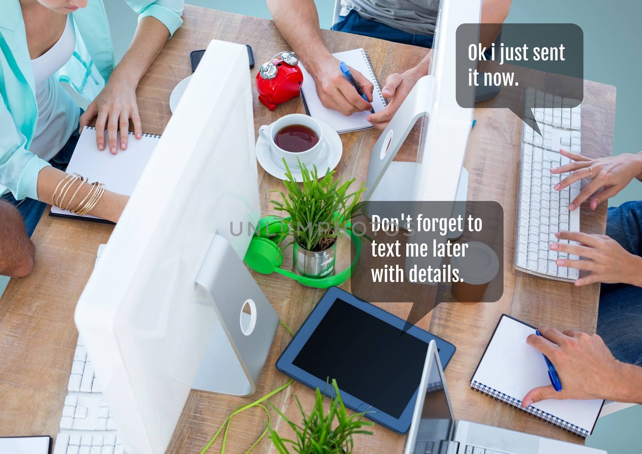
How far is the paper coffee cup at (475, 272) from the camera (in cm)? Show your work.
Endpoints: (475, 241), (475, 302)
Real span ≈ 10.5 cm
Span in the image = 302 − 241 = 61 px
Focal length ≈ 520 px
Distance from the camera = focal length × real span ÷ span in the image = 520 × 10.5 ÷ 61 = 89.5 cm
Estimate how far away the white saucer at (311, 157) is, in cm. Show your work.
Endpoints: (255, 148), (342, 148)
Real span ≈ 17.9 cm
Span in the image = 342 − 255 = 87 px
Distance from the camera = focal length × real span ÷ span in the image = 520 × 17.9 ÷ 87 = 107.0 cm
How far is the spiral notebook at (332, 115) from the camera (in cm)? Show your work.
Endpoints: (333, 53), (355, 131)
Real span ≈ 18.2 cm
Span in the image = √((355 − 333)² + (131 − 53)²) = 81 px
Distance from the camera = focal length × real span ÷ span in the image = 520 × 18.2 ÷ 81 = 116.8 cm
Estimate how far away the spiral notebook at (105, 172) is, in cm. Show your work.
Endpoints: (50, 215), (160, 136)
Real span ≈ 28.1 cm
Span in the image = √((160 − 50)² + (215 − 136)²) = 135 px
Distance from the camera = focal length × real span ÷ span in the image = 520 × 28.1 ÷ 135 = 108.2 cm
